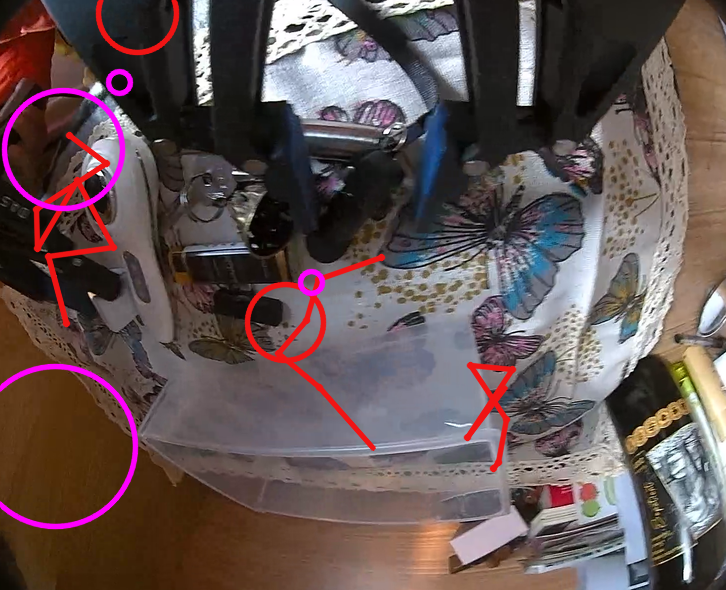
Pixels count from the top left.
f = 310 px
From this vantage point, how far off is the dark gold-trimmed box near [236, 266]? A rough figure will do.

Along the camera's viewing axis, the dark gold-trimmed box near [236, 266] is 6 inches out.

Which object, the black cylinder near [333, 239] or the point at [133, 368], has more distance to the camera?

In this photo, of the black cylinder near [333, 239] and the point at [133, 368], the more distant one is the point at [133, 368].

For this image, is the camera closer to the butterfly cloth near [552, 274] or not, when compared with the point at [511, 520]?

yes

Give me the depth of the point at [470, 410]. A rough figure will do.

Measured from the camera, the point at [470, 410] is 4 inches away.

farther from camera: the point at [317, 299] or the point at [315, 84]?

Comparing the point at [317, 299] with the point at [315, 84], the object at greater depth is the point at [317, 299].

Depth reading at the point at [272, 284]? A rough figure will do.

Along the camera's viewing axis, the point at [272, 284] is 6 inches out.

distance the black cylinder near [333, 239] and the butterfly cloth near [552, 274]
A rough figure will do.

The vector from the black cylinder near [333, 239] to the butterfly cloth near [552, 274] has a length of 4 inches.

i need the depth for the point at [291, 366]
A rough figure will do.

The point at [291, 366] sits 7 inches from the camera.

